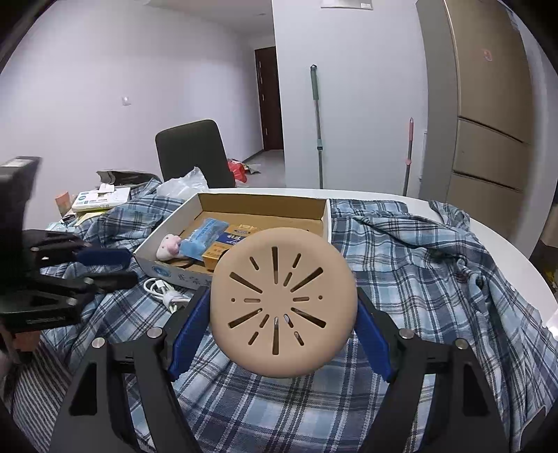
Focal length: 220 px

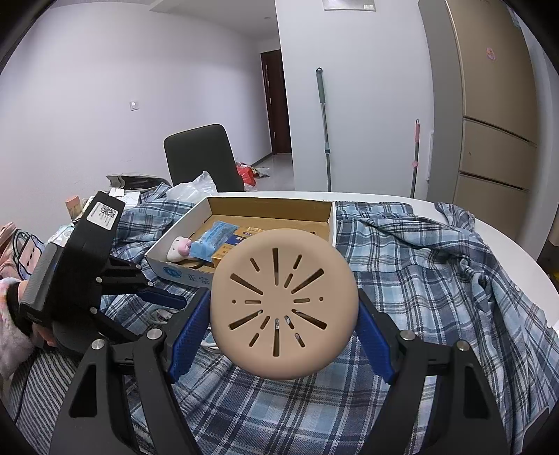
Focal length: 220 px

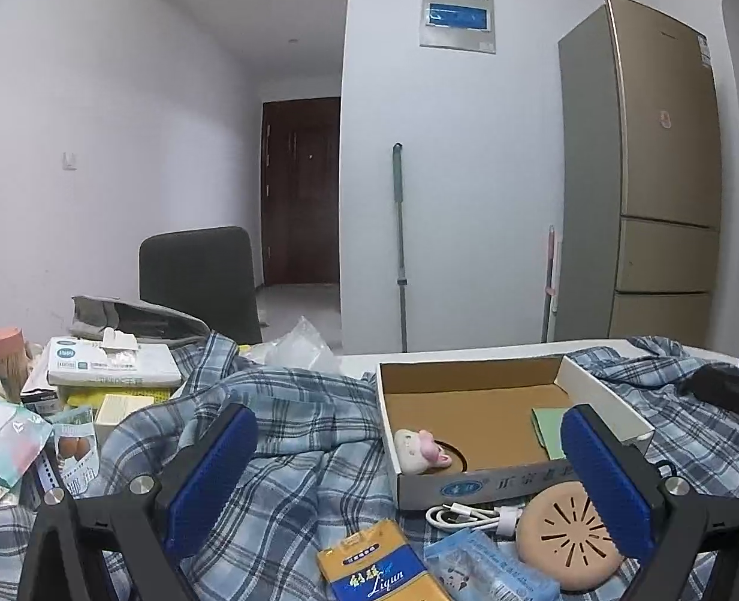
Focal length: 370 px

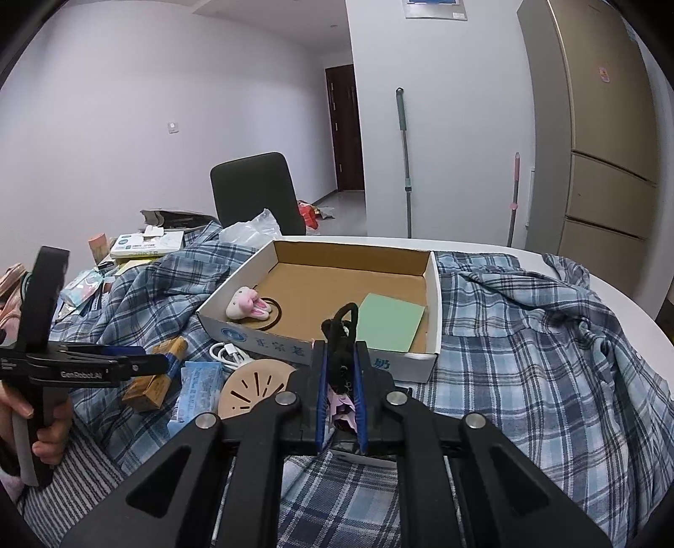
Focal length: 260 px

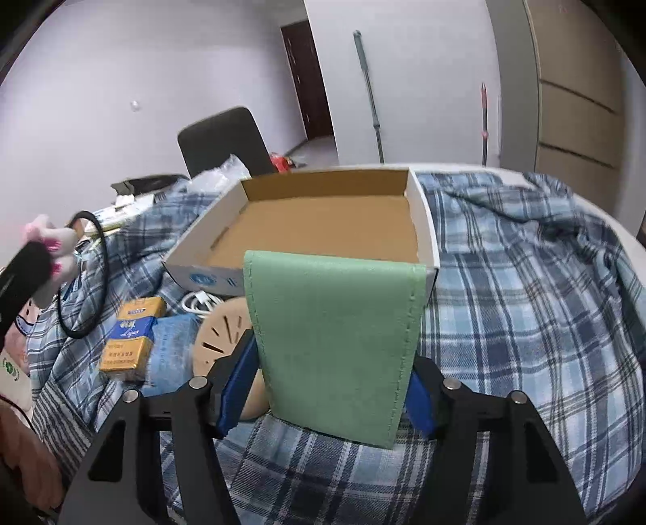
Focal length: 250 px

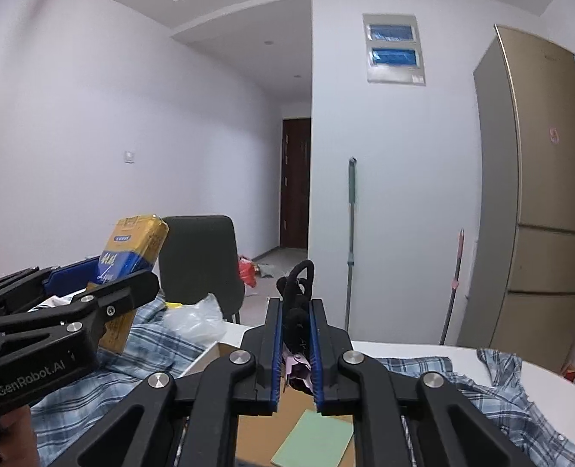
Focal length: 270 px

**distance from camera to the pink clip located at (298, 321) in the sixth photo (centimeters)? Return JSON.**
{"result_cm": 10.5}

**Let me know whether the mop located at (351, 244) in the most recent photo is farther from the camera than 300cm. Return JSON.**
{"result": false}

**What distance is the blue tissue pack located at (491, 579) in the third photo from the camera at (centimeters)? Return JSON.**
{"result_cm": 15.4}

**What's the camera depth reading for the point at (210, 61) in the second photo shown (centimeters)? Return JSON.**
{"result_cm": 201.5}

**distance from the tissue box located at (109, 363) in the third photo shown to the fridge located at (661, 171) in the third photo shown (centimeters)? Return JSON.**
{"result_cm": 143.1}

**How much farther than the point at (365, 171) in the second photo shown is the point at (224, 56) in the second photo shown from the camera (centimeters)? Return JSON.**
{"result_cm": 92.9}

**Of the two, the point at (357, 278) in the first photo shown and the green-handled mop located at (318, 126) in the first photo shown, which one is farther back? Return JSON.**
{"result": "green-handled mop located at (318, 126) in the first photo shown"}

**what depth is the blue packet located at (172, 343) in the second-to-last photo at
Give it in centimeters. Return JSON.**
{"result_cm": 15.6}

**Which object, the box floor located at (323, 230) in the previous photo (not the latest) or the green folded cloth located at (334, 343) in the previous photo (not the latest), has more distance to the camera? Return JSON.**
{"result": "box floor"}

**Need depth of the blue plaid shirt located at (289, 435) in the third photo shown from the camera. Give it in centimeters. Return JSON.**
{"result_cm": 32.0}

